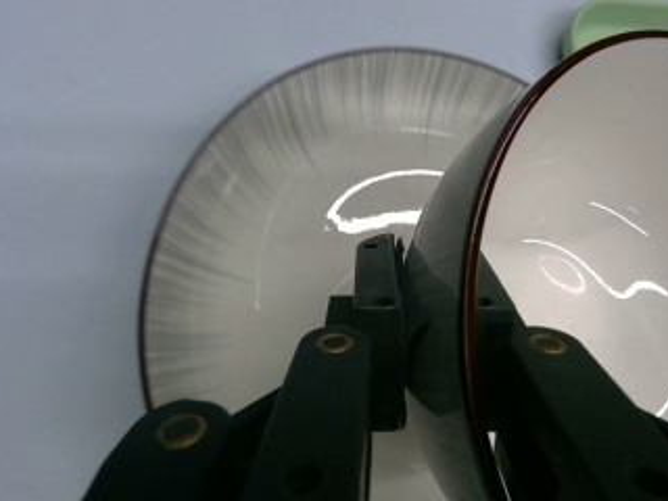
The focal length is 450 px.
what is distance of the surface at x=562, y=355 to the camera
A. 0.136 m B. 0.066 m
B.
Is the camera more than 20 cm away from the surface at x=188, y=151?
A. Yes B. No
B.
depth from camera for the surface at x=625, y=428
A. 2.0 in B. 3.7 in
A.
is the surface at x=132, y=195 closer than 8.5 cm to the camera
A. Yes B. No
B.
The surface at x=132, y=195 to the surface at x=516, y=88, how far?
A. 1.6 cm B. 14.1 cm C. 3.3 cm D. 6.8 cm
B.
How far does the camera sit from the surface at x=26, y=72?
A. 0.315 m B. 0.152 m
B.
